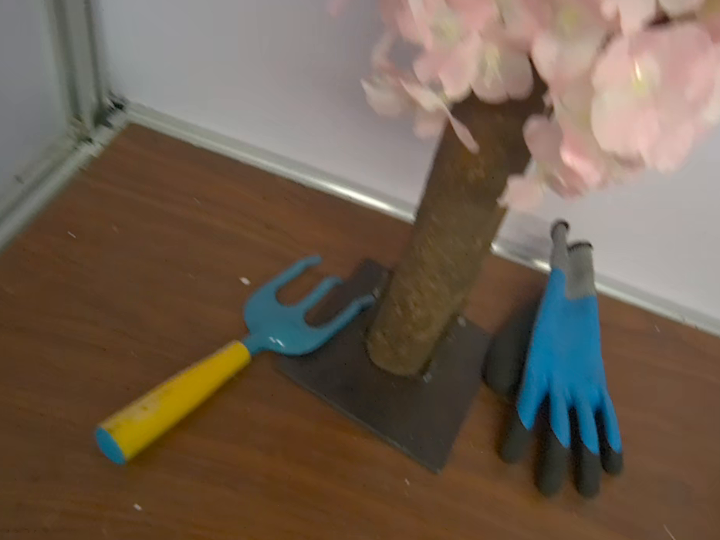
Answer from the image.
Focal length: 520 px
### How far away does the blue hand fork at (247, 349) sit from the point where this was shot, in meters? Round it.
0.40 meters.

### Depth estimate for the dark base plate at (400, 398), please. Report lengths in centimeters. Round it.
41 centimeters.

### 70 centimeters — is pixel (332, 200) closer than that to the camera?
Yes.

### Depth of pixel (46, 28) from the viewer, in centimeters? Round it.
46 centimeters.

